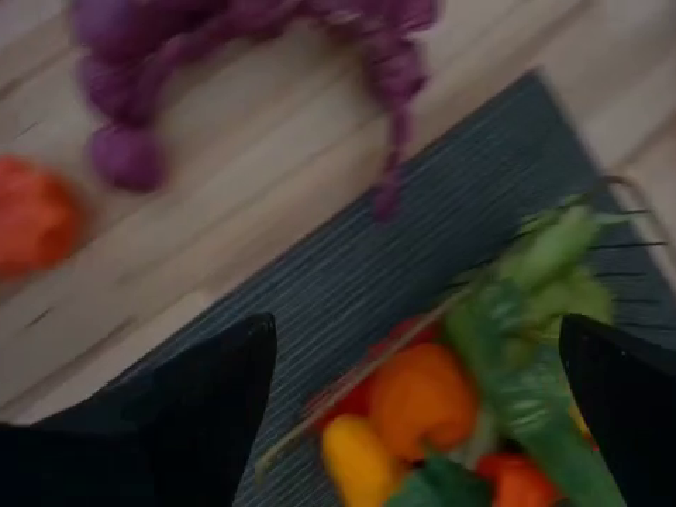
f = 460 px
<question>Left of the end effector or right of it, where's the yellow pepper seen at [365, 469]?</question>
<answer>Left!</answer>
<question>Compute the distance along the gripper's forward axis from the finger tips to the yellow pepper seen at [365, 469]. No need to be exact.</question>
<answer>137 mm forward.</answer>
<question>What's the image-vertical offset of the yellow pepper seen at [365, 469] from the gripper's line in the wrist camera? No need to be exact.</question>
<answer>Move 178 mm down.</answer>
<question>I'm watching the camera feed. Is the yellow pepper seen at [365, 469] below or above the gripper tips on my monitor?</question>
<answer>In the image, the yellow pepper seen at [365, 469] is below the gripper tips.</answer>
